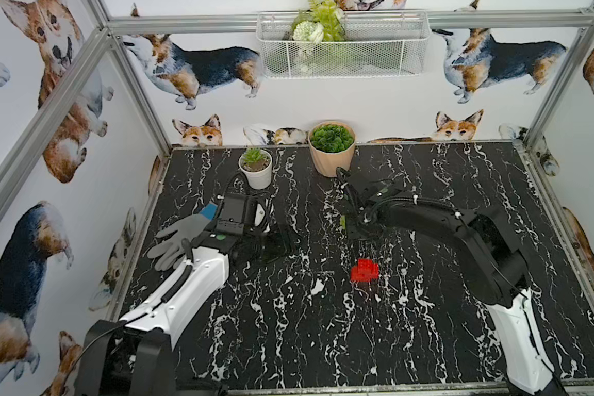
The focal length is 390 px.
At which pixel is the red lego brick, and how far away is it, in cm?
(366, 270), 91.2 cm
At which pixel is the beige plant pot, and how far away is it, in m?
(331, 143), 1.092 m
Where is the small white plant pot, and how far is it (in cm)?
(257, 163), 109.2 cm
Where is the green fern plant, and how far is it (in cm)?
(322, 21), 84.2 cm
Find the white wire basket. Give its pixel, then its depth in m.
(294, 44), 0.860 m
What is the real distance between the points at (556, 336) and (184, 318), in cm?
79.4
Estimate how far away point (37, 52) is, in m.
0.735
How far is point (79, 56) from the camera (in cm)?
84.4
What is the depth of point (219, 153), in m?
1.238
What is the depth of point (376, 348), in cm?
84.5
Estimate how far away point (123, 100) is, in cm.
106.8
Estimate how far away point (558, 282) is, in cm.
94.4
